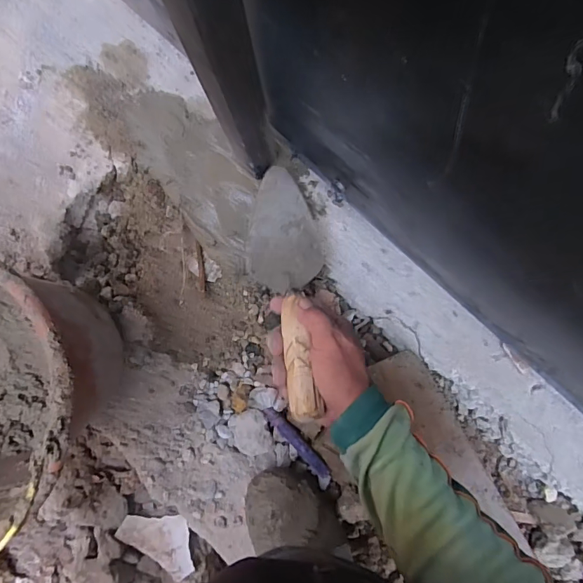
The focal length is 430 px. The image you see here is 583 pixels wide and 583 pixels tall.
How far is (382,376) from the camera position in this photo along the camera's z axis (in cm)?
52.9

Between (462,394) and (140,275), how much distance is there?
46.8 cm

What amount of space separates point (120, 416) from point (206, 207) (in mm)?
305

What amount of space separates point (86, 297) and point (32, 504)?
0.24 m

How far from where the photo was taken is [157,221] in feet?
2.03

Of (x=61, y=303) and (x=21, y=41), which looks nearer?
(x=61, y=303)

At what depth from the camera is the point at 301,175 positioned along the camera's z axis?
0.57m

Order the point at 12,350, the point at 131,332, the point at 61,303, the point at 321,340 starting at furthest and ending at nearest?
the point at 131,332 > the point at 12,350 > the point at 61,303 > the point at 321,340

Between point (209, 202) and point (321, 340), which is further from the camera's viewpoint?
point (209, 202)

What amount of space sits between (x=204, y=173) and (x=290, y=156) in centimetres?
11.7

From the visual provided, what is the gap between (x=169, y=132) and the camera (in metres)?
0.58

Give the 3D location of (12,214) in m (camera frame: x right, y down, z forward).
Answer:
(-0.381, -0.105, 0.588)

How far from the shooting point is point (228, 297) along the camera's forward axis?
1.967 ft

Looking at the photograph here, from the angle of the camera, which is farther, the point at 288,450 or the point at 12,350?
the point at 288,450

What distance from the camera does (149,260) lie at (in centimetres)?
61.6

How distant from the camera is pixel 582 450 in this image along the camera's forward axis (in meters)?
0.53

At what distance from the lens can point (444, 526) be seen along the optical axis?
1.119 ft

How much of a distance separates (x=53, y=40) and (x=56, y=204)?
23.1 cm

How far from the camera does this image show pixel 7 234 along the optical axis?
1.913 feet

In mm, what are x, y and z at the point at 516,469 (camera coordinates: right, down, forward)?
(288, 227, 550)

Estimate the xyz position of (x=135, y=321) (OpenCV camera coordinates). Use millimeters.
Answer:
(-207, 40, 572)

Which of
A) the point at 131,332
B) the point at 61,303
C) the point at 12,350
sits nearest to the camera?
the point at 61,303

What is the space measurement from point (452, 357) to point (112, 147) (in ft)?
1.74
